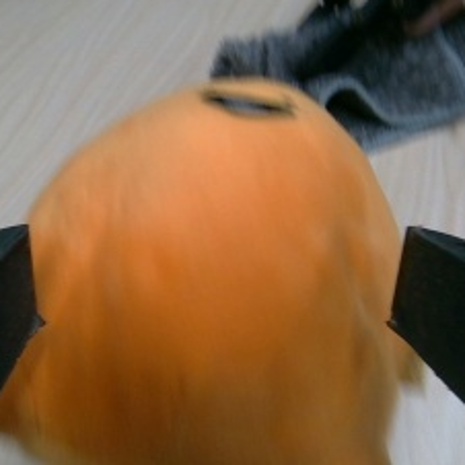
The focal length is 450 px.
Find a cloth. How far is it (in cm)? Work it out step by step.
Pixel: (412, 81)
Edge pixels: (372, 37), (377, 146)
Size in pixels = sqrt((377 - 372)**2 + (146 - 37)**2) = 109 px
Physical size ~ 6.5 cm
Distance from the camera = focal length * physical size / size in pixels = 450 * 6.5 / 109 = 26.8 cm
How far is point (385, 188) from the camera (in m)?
0.235
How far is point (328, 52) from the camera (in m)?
0.258
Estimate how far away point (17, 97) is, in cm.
35.1
